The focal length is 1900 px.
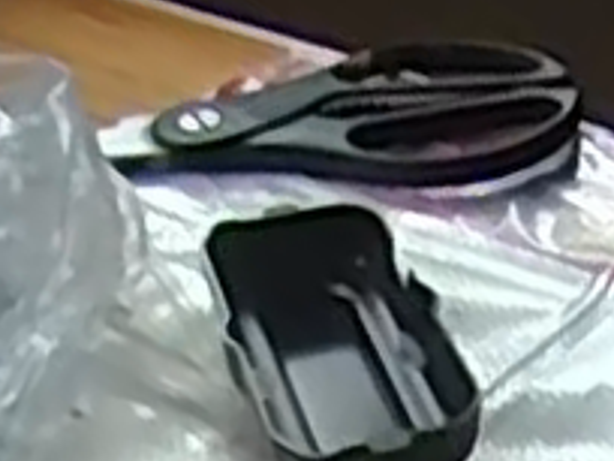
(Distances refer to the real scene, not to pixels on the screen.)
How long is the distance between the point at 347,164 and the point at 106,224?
0.137m

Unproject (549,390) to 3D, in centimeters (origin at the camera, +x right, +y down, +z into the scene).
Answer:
(6.3, 4.2, 50.8)

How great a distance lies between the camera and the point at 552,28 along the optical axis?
6.698 ft

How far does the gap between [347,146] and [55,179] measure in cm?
14.6

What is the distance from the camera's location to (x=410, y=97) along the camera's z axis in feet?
2.095

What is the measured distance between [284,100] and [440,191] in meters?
0.069

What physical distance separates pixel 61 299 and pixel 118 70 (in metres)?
0.245

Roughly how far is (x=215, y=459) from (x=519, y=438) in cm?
7.7

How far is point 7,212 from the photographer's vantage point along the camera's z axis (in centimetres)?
47.5

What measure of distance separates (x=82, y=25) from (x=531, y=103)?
7.75 inches

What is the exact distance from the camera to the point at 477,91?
0.635 metres

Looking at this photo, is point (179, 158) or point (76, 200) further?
point (179, 158)

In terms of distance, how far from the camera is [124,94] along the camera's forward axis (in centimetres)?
69.1

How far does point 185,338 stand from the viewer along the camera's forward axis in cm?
51.0

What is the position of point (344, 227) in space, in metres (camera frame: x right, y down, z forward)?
(0.010, -0.001, 0.529)

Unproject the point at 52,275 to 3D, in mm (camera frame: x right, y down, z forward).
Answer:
(-64, 11, 474)

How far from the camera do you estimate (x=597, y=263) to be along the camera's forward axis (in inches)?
21.72

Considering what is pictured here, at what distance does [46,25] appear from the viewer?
0.731 metres

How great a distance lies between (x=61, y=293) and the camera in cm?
47.4
